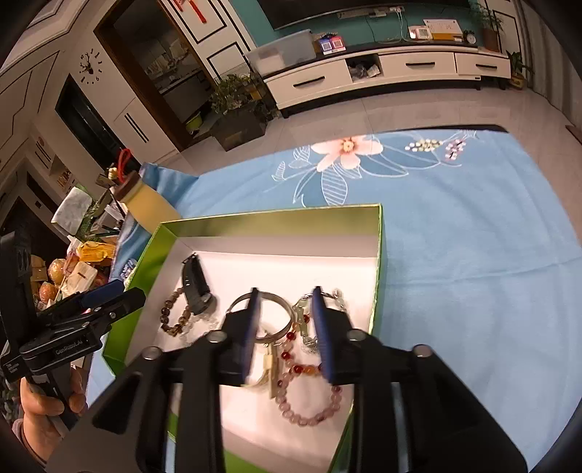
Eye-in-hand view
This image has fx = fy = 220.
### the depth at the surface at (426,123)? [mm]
around 970 mm

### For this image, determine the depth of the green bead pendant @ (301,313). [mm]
around 197 mm

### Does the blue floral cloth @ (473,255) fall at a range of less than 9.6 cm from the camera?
no

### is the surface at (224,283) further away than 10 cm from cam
yes

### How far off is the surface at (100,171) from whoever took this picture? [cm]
around 253.3 cm

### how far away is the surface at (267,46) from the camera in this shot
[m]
around 1.120 m

